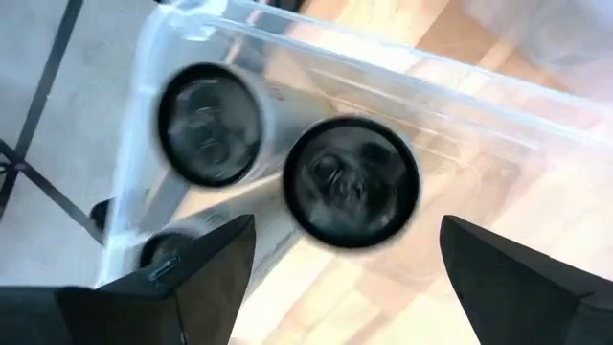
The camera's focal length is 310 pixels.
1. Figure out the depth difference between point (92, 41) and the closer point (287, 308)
98.0 centimetres.
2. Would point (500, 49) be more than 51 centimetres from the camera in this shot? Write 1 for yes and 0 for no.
0
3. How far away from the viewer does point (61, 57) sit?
135.3 centimetres.
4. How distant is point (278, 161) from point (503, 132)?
19.7 centimetres.
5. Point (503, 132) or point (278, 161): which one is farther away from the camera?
Point (503, 132).
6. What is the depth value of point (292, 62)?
27.6 centimetres.
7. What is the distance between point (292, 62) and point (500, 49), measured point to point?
16.6 centimetres.
